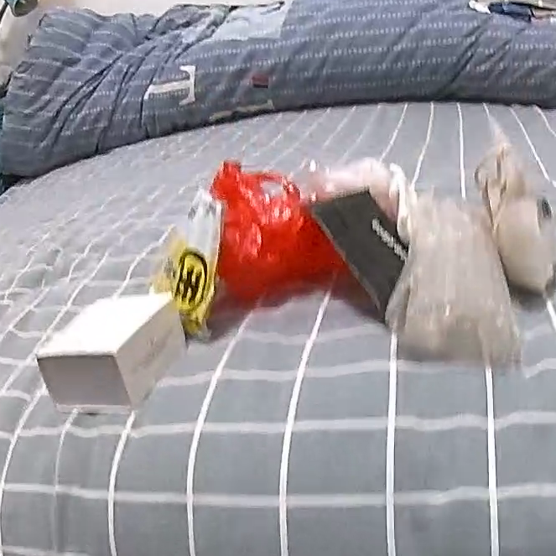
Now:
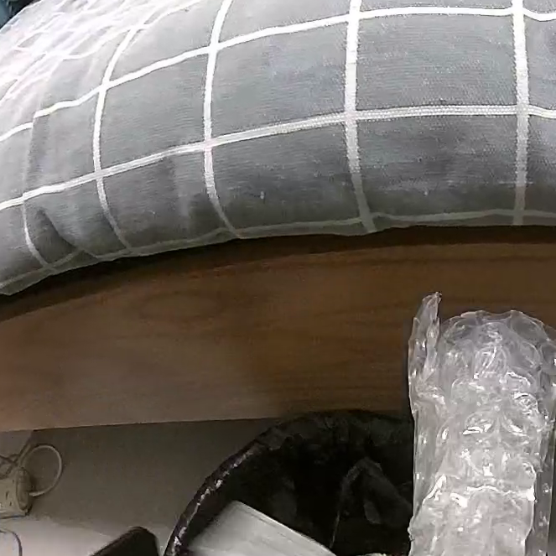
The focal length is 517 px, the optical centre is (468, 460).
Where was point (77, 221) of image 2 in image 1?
out of view
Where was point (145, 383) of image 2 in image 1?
out of view
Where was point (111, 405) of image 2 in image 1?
out of view
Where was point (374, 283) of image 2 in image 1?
out of view
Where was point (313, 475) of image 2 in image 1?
out of view
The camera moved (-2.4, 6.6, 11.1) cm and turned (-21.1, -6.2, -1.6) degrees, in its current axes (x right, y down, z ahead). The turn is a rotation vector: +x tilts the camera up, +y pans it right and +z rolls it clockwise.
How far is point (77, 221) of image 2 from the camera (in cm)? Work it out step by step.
In image 1: out of view, so can't triangulate
Depth ≈ 13.7 cm
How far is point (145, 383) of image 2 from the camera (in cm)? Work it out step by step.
In image 1: out of view, so can't triangulate
Depth ≈ 29.8 cm
